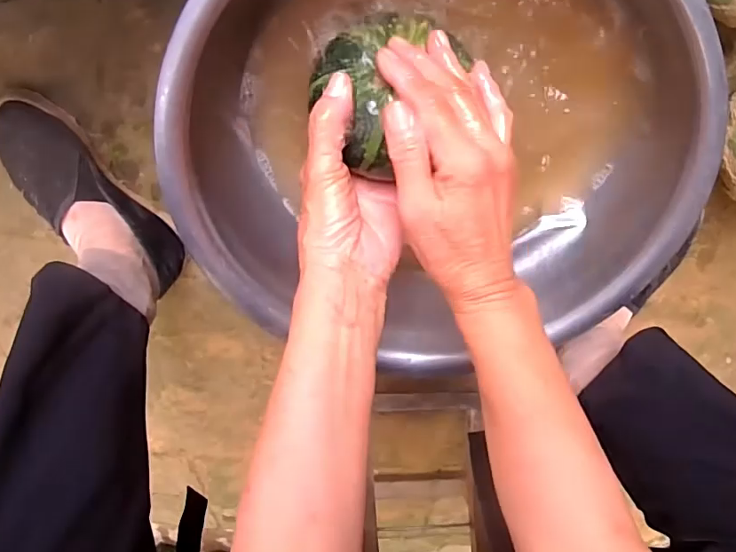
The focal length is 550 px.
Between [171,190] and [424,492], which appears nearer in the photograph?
[171,190]

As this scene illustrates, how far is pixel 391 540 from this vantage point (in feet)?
2.806

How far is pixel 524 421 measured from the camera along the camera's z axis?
297mm

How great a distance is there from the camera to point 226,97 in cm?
36.2

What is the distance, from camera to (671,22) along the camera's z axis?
0.935 feet

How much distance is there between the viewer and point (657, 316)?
563 mm

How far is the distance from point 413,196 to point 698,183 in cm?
21.6

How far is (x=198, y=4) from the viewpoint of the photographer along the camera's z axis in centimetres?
27.0

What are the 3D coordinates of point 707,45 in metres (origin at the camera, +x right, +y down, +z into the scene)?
(0.210, -0.149, 0.275)

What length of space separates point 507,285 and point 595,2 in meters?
0.217

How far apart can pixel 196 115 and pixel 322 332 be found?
0.527 ft

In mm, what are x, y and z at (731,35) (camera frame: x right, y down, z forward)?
(310, -216, 367)

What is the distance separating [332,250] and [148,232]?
0.201 metres

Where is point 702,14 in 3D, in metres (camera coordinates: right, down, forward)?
(0.200, -0.165, 0.262)

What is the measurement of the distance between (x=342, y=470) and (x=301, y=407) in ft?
0.141

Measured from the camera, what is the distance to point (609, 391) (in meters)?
0.392

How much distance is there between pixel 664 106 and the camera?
35.4cm

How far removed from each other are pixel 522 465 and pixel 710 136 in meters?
0.258

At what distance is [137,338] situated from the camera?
37.5 cm
